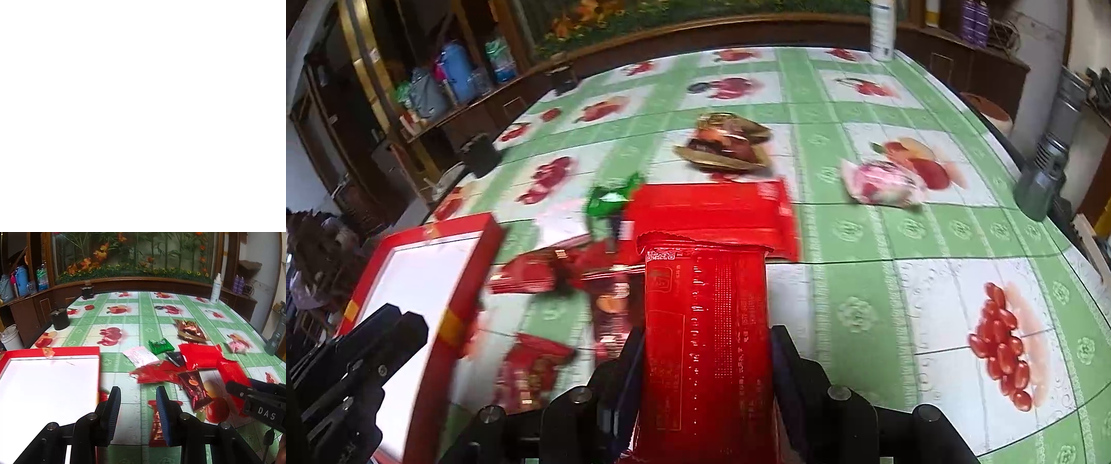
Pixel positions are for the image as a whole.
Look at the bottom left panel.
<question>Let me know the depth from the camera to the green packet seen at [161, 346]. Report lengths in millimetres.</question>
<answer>302 mm</answer>
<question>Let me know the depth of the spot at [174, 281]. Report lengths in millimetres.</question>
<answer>1258 mm</answer>
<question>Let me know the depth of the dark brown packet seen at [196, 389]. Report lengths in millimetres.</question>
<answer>206 mm</answer>
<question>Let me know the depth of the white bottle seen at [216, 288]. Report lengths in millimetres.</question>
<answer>619 mm</answer>
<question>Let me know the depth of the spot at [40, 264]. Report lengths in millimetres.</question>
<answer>1016 mm</answer>
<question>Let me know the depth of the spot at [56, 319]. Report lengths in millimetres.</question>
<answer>360 mm</answer>
